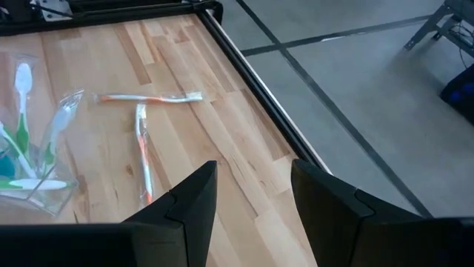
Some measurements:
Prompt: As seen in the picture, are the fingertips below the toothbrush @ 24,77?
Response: yes

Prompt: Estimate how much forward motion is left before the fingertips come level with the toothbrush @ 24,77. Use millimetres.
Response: 160

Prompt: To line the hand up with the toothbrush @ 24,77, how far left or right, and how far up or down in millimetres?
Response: left: 233; up: 20

